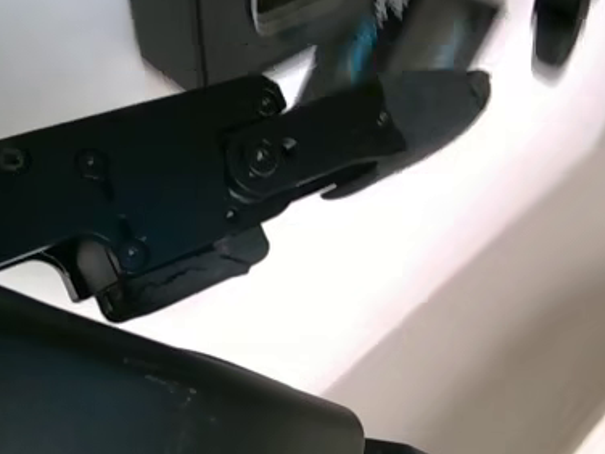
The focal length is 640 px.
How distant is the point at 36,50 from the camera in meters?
0.204

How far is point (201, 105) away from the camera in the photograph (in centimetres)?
9.0

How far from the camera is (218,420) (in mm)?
72

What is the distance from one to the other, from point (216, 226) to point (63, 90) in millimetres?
155

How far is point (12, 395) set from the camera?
56 millimetres

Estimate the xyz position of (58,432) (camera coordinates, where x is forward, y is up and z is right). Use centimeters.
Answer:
(5.9, -1.9, -2.3)

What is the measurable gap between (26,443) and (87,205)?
0.032 metres

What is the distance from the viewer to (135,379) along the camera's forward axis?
65mm

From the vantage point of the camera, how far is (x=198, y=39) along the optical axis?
0.613 feet

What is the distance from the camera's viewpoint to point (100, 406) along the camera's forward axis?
0.203ft

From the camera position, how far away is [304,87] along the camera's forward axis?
11.35 inches

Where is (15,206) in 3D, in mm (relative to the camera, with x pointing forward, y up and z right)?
(75, 2, -34)

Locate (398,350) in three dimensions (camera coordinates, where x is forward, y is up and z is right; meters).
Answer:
(0.591, -0.116, 0.090)

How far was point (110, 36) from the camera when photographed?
217 mm

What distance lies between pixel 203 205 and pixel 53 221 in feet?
0.065
